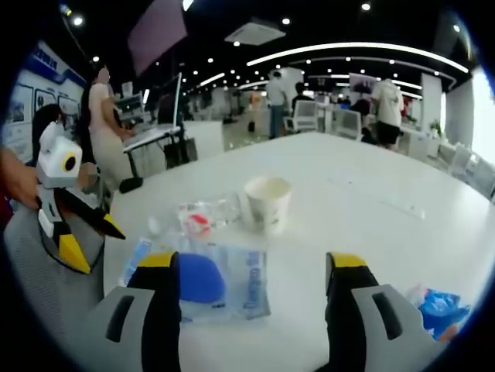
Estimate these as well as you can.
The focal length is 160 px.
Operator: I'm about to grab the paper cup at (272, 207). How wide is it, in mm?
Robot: Roughly 57 mm.
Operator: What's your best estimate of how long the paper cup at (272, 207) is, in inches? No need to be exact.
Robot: My estimate is 4 in.
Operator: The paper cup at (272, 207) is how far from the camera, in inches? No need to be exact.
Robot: The paper cup at (272, 207) sits about 9 in away.
